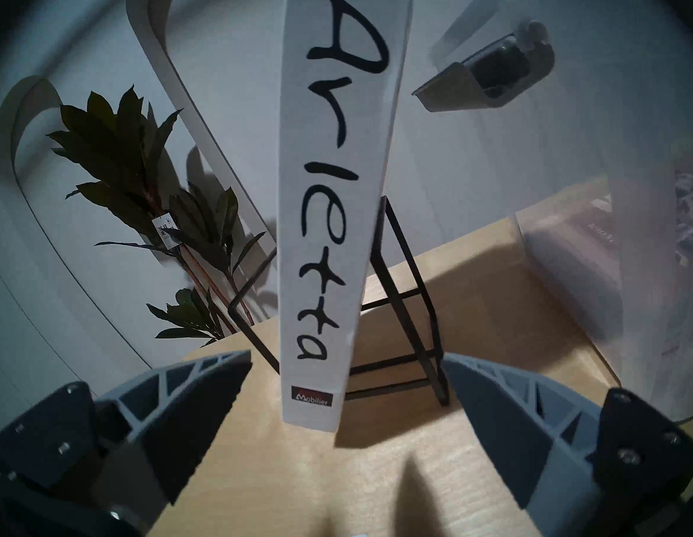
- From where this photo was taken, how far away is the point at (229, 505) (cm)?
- Somewhere near 21.3 centimetres.
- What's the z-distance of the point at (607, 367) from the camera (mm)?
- The depth is 167 millimetres.
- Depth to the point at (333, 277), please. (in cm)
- 12.8 centimetres, roughly.
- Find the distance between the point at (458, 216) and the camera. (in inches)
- 50.8 inches from the camera.
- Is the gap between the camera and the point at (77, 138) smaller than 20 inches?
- nope
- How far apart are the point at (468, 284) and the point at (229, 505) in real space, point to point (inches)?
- Just about 12.7 inches.
